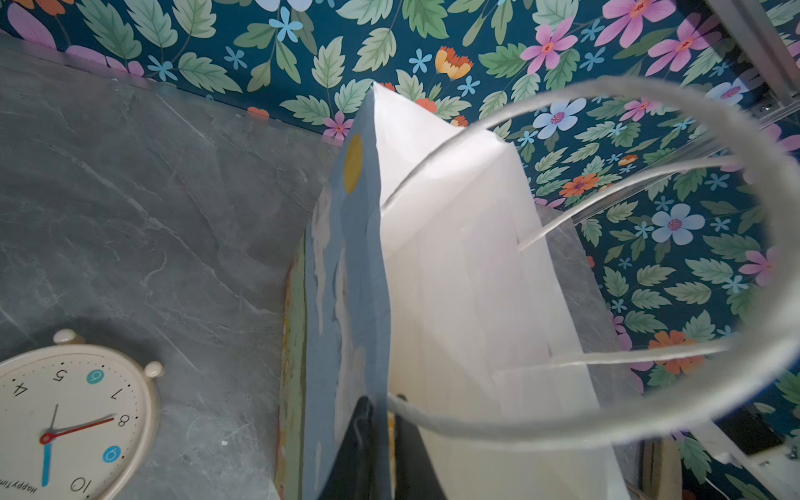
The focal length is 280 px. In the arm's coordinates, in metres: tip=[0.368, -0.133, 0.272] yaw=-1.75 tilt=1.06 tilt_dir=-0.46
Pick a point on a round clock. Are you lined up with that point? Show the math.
Round clock: at (79, 398)
Where the gripper would land if lowered straight down: (326, 419)
Offset right in the picture ≈ -0.152 m
Offset up in the picture ≈ 0.017 m
Picture right, in the arm's axes = (cos(yaw), sin(yaw)) = (cos(-1.75), sin(-1.75)) = (-0.178, -0.984)
Picture up, in the arm's axes = (-sin(yaw), cos(yaw)) = (0.984, -0.178)
Move = offset right × picture right + offset up × picture up = -0.152 × (-0.178, -0.984) + 0.017 × (0.984, -0.178) = (0.044, 0.147) m
New position = tip + move = (0.368, -0.133) + (0.044, 0.147) = (0.412, 0.014) m
Length of the move = √(0.044² + 0.147²) = 0.153 m
Lined up (within 0.02 m)? 0.153 ≥ 0.02, so no
